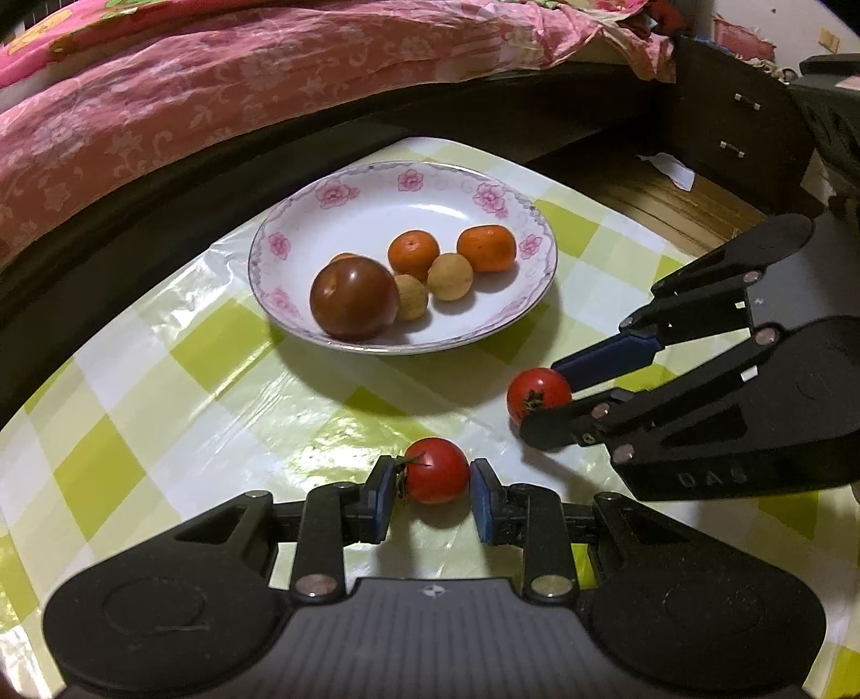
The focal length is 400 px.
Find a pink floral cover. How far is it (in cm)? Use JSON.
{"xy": [187, 97], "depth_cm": 18.8}
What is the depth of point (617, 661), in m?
0.039
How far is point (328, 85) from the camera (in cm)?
26.8
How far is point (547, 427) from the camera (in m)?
0.155
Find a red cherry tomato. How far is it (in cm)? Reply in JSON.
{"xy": [436, 482], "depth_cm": 14.8}
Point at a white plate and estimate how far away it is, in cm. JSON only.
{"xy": [408, 168], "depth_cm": 27.2}
